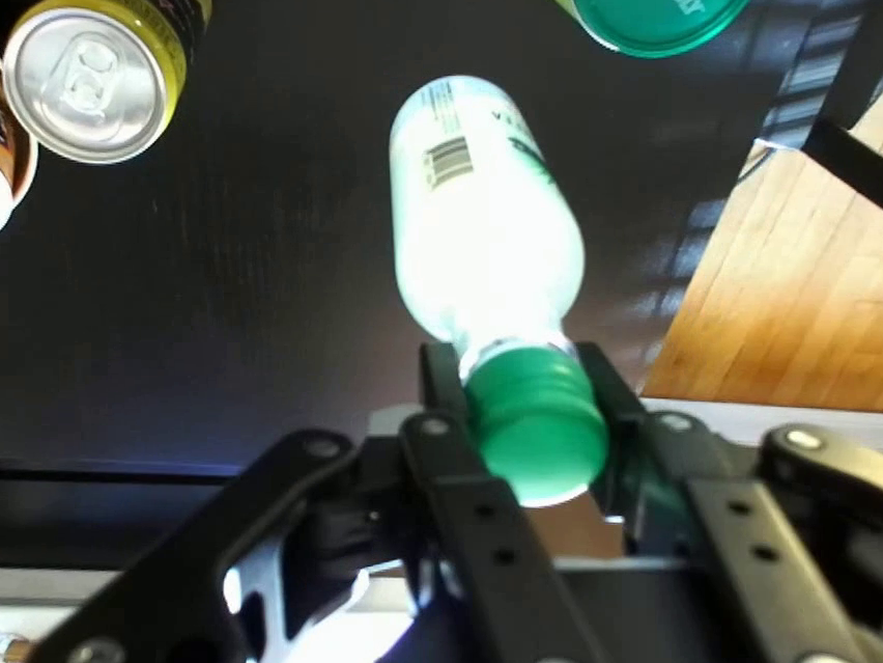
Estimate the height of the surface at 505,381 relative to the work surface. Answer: ~11.9 in
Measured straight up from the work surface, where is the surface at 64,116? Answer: ~5.5 in
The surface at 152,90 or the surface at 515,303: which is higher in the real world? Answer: the surface at 515,303
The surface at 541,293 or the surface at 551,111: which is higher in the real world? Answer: the surface at 541,293
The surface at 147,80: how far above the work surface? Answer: ~5.3 in
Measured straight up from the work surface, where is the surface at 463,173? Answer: ~9.0 in
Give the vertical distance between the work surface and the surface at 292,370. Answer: ~0.0 in
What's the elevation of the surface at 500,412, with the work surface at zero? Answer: ~12.2 in
